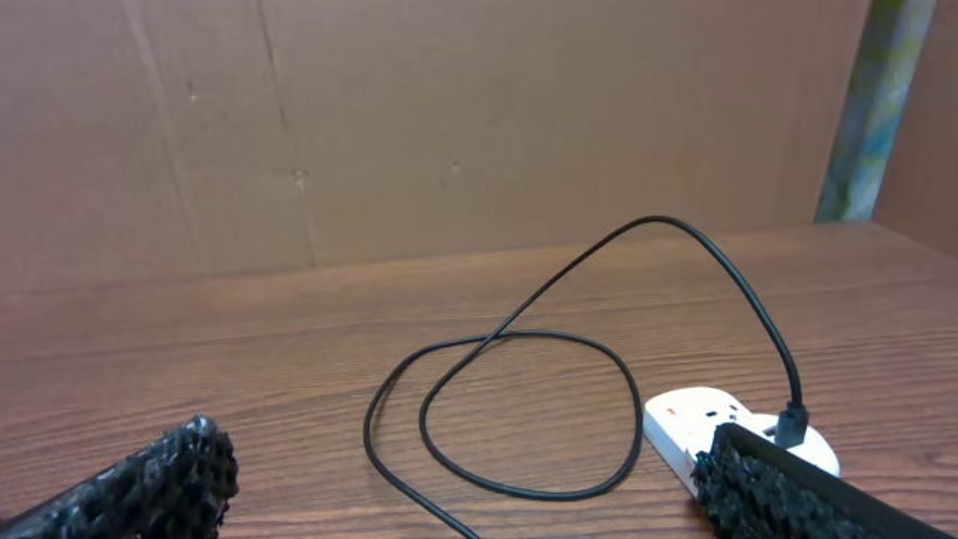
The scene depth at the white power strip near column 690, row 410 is 318 millimetres.
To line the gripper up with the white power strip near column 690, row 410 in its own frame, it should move 141 millimetres right and 147 millimetres down.
